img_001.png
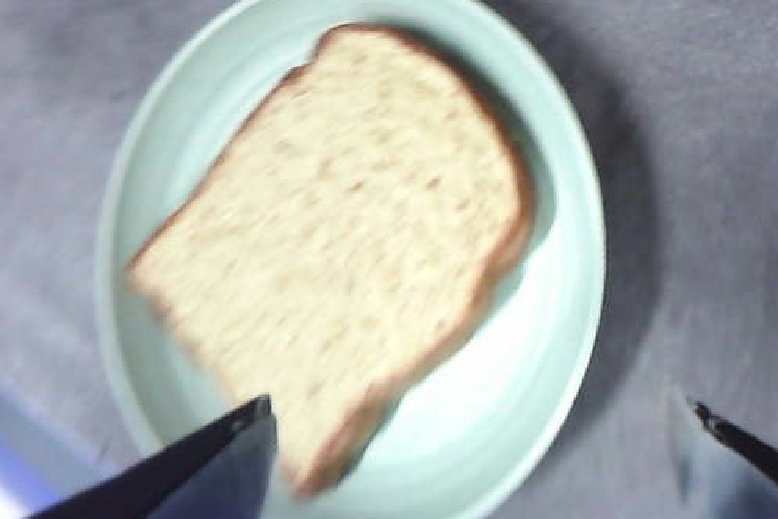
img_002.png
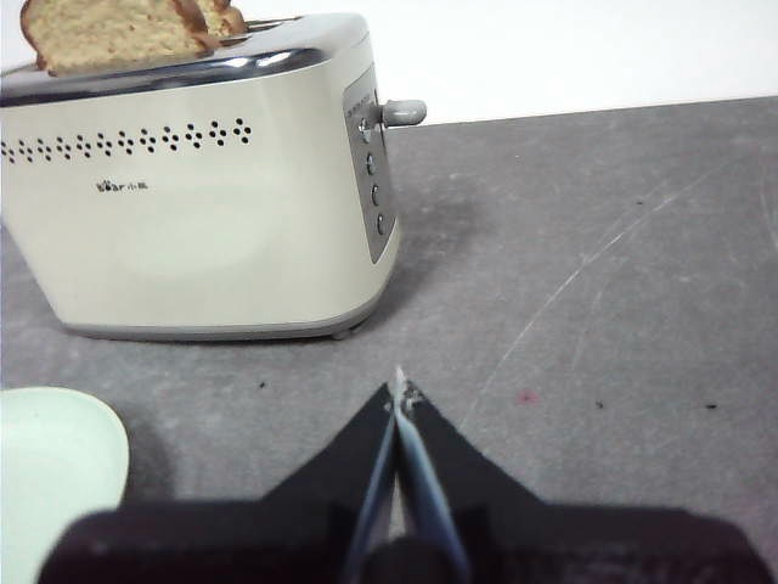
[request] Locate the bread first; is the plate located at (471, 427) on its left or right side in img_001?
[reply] right
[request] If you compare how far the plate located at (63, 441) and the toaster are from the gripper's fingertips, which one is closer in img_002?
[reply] the toaster
